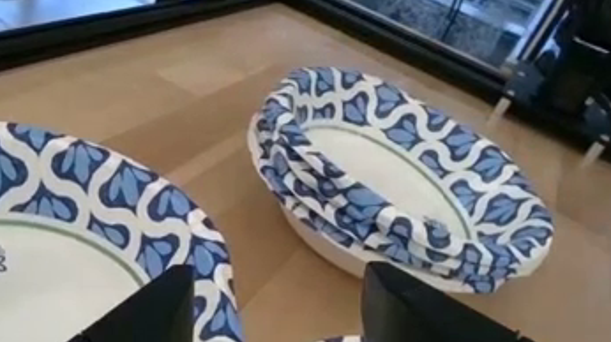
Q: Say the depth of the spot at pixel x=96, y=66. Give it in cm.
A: 44.7 cm
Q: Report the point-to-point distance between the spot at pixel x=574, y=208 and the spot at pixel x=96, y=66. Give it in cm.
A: 43.4 cm
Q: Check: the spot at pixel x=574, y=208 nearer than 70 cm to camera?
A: Yes
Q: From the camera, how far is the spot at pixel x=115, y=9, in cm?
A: 51.6 cm
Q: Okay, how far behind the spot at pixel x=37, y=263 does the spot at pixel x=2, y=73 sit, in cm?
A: 13.9 cm
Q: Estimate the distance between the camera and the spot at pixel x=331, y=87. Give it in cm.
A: 36.1 cm
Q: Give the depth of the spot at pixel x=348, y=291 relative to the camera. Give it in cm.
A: 32.9 cm
